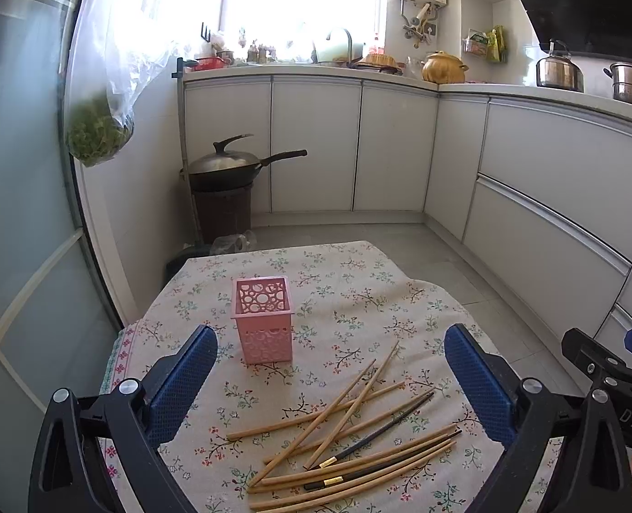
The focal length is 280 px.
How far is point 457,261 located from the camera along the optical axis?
117.6 cm

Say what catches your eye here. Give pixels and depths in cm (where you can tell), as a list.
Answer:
- empty pink perforated holder (264, 319): 33.2 cm
- dark bin (232, 195): 101.1 cm
- floral tablecloth (360, 299): 50.1 cm
- glass door (18, 226)

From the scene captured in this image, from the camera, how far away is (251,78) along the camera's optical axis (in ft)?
3.371

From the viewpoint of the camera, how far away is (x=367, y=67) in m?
1.234

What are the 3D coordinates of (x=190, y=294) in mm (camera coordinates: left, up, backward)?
(244, -73, -501)

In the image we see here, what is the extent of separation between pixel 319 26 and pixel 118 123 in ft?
5.894

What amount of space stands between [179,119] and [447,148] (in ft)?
3.762

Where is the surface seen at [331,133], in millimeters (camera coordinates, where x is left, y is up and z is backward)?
(-67, 563, -1201)

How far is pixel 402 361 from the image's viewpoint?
0.381m

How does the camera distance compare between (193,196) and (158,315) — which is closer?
(158,315)

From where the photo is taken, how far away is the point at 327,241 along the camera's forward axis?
4.298 ft

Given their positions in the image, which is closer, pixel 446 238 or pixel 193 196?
pixel 193 196

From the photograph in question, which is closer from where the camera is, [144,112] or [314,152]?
[144,112]

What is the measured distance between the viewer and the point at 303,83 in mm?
1068

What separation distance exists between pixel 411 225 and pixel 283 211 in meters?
0.709

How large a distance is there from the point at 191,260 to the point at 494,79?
6.319ft

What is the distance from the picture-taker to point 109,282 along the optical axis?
410 millimetres

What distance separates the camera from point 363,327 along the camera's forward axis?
45.1 cm
